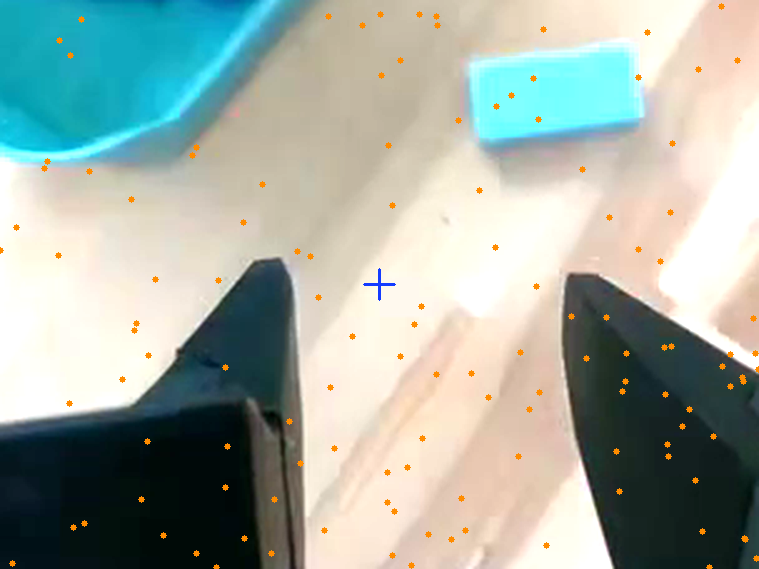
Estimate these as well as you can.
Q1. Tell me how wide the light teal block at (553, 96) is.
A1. The estimated width of the light teal block at (553, 96) is 3.2 centimetres.

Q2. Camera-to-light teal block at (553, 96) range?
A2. As far as I can tell, the light teal block at (553, 96) is 30.0 centimetres from the camera.

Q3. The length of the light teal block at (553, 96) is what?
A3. A ruler laid along the light teal block at (553, 96) would read about 6.2 centimetres.

